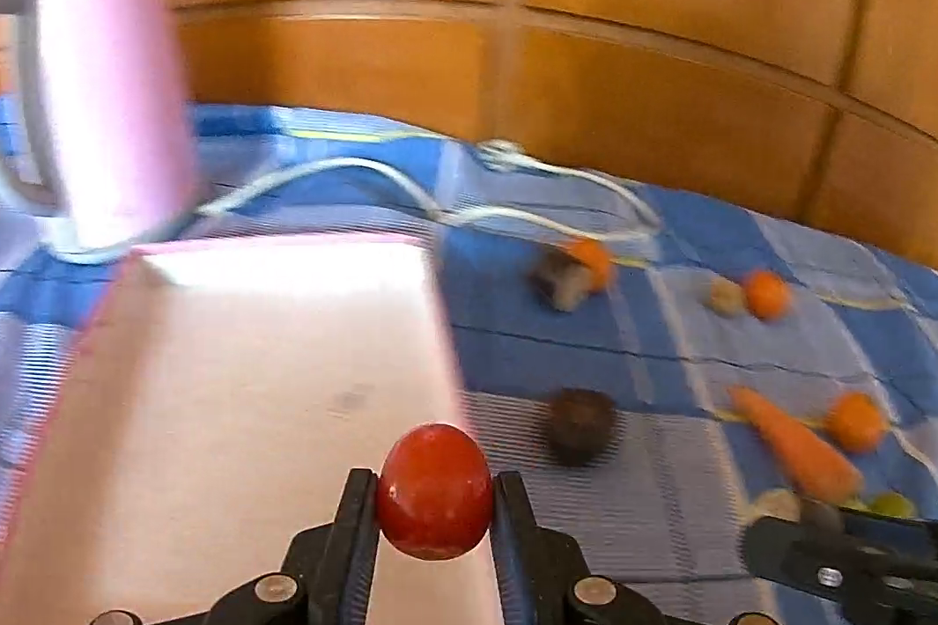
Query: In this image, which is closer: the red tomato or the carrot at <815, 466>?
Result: the red tomato
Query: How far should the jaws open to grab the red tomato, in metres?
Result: 0.024 metres
